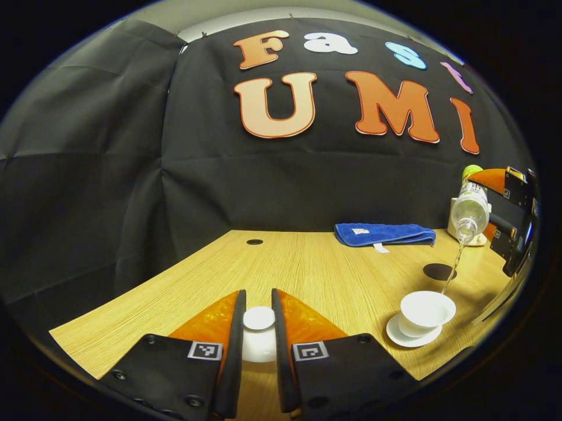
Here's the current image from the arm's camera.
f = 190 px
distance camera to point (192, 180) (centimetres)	62
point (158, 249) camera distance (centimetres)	54
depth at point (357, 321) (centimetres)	21
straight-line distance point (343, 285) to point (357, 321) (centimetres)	12
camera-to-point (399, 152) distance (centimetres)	55
